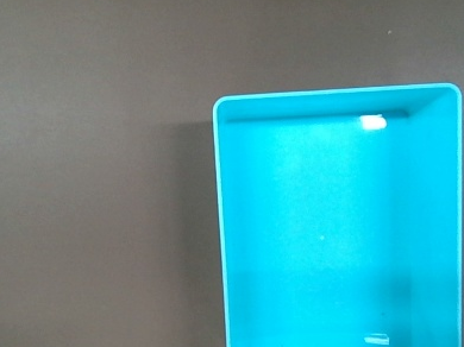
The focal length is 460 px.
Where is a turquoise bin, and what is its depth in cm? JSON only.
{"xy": [339, 182], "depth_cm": 54.2}
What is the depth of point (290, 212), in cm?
54.7
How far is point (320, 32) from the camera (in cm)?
52.6
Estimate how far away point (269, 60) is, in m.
0.531
